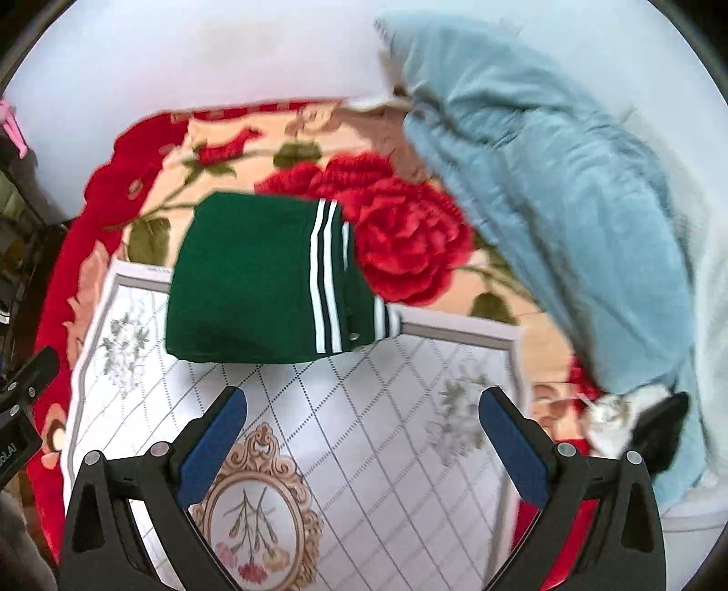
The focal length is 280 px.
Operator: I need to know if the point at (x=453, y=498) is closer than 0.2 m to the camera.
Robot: no
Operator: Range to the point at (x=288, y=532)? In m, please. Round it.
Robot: 0.30 m
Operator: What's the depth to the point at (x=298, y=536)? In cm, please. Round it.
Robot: 30 cm
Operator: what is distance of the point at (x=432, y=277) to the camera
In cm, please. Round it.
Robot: 51 cm
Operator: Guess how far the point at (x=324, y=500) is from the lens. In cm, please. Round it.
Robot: 33 cm
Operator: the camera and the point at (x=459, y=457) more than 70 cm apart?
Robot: no
